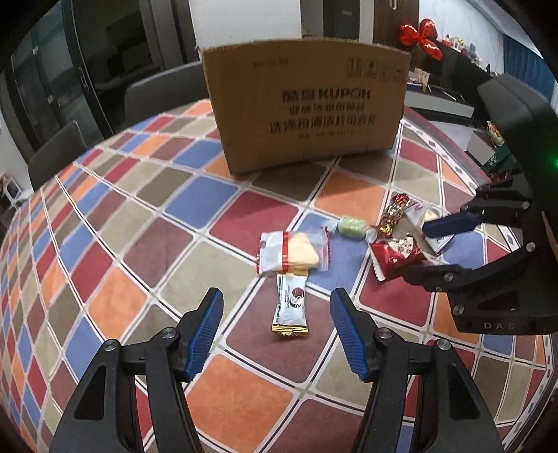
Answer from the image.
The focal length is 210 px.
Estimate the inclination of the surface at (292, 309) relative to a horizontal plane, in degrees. 7
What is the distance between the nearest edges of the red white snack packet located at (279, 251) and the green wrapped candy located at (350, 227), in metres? 0.012
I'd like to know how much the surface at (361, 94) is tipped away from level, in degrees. 89
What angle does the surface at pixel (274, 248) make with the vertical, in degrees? 69
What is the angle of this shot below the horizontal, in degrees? 53
